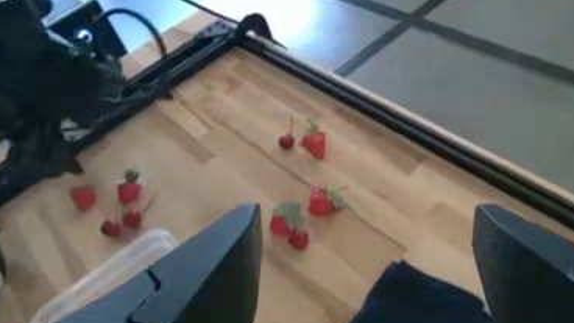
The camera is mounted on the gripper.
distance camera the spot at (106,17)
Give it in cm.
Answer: About 222.7 cm
